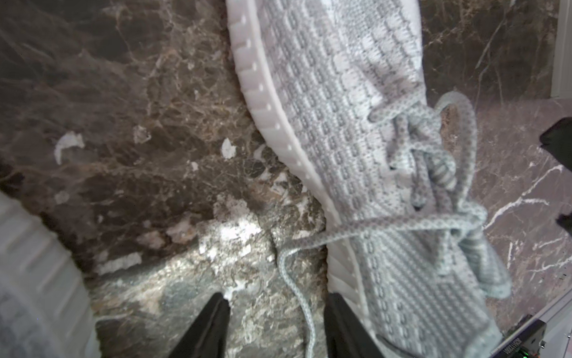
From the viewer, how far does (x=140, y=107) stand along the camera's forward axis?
0.09 m

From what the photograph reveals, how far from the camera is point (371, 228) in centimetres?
10.0

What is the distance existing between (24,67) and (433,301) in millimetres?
175

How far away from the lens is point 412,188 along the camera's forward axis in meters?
0.10

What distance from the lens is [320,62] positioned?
0.269ft

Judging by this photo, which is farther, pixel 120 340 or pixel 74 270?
pixel 120 340

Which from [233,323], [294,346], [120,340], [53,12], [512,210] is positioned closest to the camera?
[53,12]

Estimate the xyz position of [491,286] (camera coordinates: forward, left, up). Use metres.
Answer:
(0.099, -0.084, -0.041)

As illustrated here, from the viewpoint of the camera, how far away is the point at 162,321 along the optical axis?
0.378ft

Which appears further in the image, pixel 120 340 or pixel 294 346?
pixel 294 346

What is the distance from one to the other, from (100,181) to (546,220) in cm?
48.6

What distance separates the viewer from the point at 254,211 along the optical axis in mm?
125

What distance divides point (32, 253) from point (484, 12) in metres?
0.29

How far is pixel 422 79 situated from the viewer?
9.5 cm

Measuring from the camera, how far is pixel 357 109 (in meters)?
0.09

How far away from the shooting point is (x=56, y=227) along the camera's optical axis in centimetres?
8.7

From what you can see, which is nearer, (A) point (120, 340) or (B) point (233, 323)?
(A) point (120, 340)

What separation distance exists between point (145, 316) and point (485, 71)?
0.28m

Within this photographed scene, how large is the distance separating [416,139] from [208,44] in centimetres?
9.6

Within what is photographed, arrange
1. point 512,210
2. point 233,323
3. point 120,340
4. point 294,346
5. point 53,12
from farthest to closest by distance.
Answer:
point 512,210 > point 294,346 > point 233,323 > point 120,340 > point 53,12

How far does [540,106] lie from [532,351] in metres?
0.40

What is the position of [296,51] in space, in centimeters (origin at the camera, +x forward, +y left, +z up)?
(8.2, -0.3, 4.3)

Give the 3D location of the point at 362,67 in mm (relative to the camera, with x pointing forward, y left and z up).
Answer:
(89, -29, 40)
